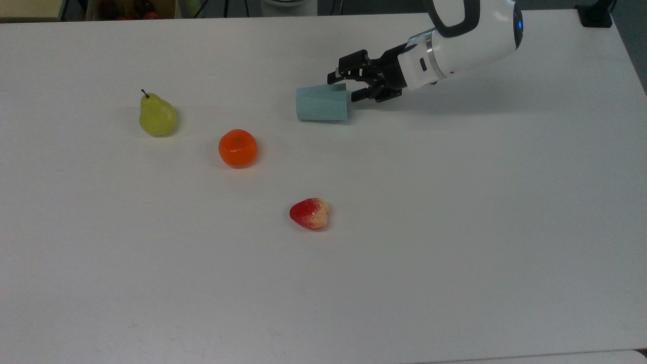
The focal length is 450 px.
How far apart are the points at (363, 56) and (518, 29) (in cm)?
25.6
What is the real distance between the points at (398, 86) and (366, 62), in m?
0.076
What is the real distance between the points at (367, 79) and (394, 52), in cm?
7.3
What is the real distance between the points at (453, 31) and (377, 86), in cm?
19.7
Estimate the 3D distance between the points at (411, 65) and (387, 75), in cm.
8.5
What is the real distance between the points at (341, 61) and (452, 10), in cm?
22.4
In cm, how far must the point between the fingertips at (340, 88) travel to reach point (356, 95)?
4.0
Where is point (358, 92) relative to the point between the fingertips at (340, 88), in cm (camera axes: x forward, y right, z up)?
2.0, 3.8, -0.4
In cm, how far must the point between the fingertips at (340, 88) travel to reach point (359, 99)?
4.6
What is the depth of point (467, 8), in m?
0.685
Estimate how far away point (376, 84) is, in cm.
87.6
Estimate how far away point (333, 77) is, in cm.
87.1
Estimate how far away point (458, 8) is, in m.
0.689
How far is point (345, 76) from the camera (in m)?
0.853
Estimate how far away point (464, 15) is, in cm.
69.0
